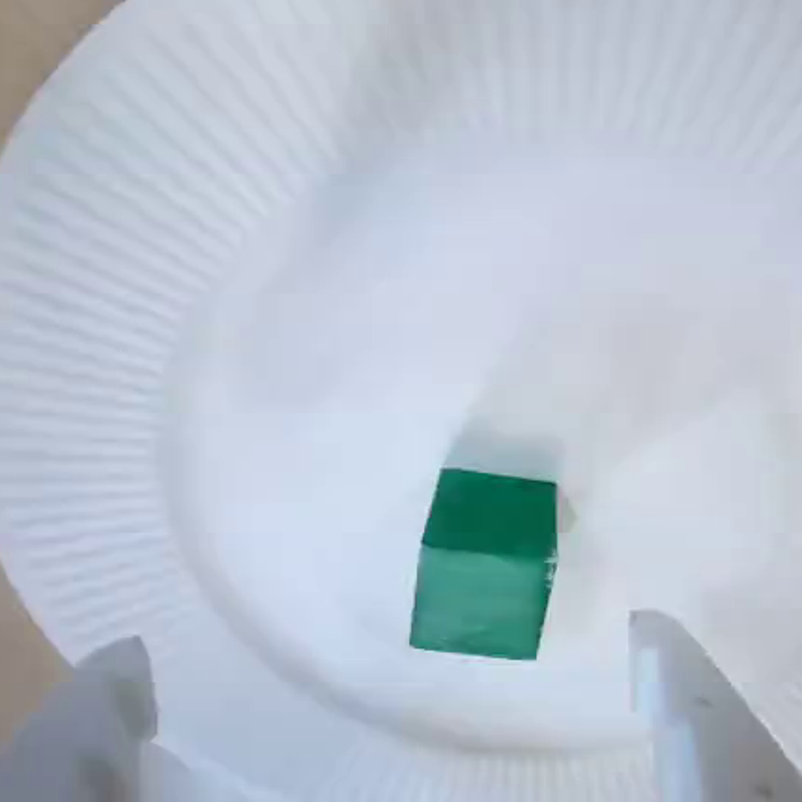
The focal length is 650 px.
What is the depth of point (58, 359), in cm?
11.0
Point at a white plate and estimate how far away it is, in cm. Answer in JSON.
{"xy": [541, 148], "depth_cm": 10.0}
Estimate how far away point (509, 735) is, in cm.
15.3
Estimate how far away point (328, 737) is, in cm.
15.0
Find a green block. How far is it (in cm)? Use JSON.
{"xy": [486, 563], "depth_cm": 10.6}
